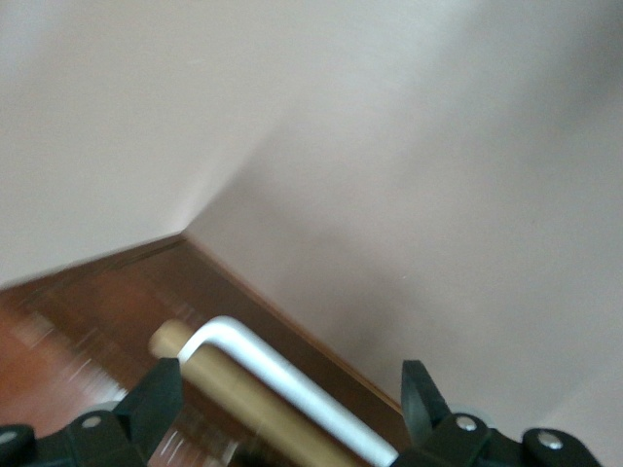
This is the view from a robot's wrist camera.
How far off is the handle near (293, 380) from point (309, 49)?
0.289 m
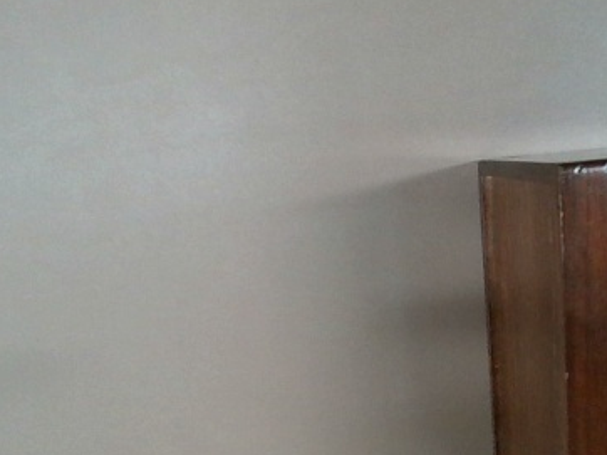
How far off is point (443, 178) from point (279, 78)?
0.157 m
